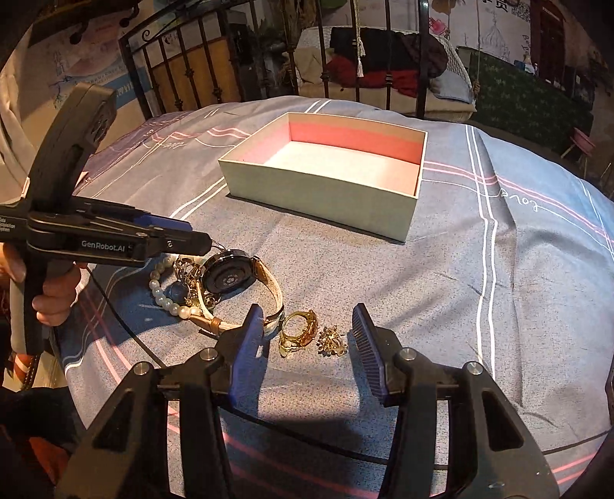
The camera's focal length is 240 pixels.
Tell me the distance from the camera to the spot at (400, 356). Answer: 2.8 inches.
whats closer to the camera the spot at (231, 121) or the spot at (503, 310) Answer: The spot at (503, 310).
Which is the far one, the spot at (387, 179) or the spot at (472, 352)? Answer: The spot at (387, 179).
How far off is the spot at (363, 126) from whoever took this picture? Answer: 10.7 inches.
How far off is the spot at (472, 352) from the spot at (387, 179)? Answer: 8.0 inches.
